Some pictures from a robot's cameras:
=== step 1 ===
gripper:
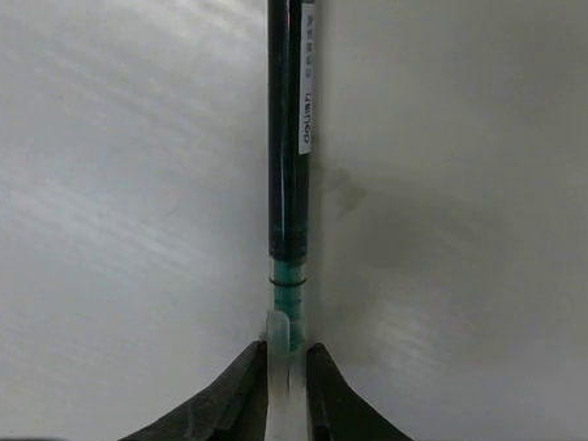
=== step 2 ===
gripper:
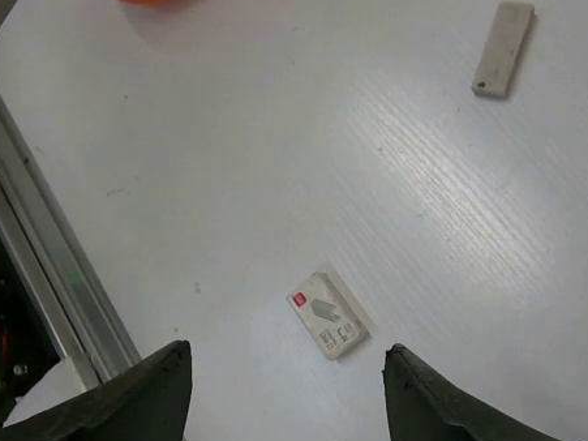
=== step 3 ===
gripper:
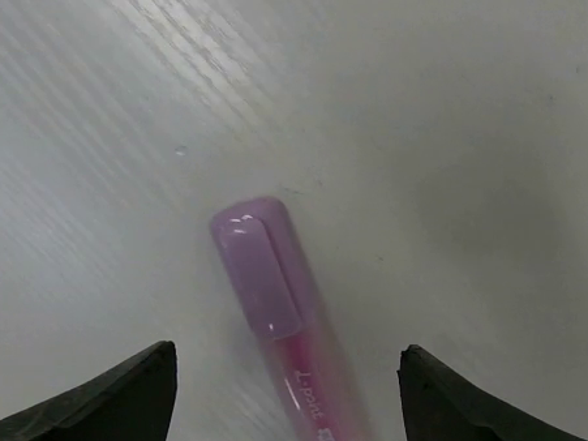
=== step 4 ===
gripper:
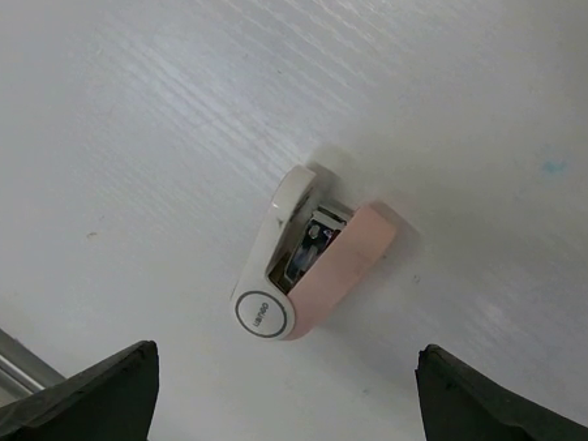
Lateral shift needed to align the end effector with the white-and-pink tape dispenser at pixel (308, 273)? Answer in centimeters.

0.6 centimetres to the right

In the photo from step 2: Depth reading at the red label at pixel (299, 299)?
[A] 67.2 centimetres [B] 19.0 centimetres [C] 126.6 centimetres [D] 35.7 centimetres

[D]

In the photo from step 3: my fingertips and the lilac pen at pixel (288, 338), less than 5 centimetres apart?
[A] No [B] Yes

[B]

